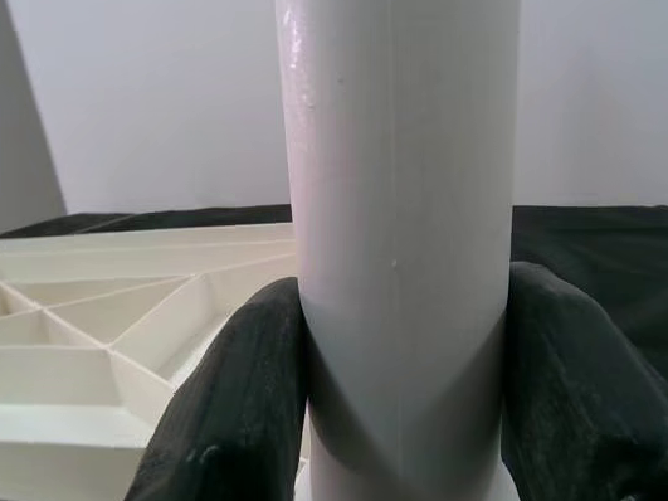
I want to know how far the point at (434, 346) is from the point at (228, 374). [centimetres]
Roughly 2.9 centimetres
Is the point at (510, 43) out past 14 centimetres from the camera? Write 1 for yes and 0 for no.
0
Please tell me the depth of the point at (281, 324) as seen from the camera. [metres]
Roughly 0.077 metres
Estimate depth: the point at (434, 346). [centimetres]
Roughly 7.3 centimetres
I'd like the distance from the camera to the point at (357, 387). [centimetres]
Roughly 7.7 centimetres
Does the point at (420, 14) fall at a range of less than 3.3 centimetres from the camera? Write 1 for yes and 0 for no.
0
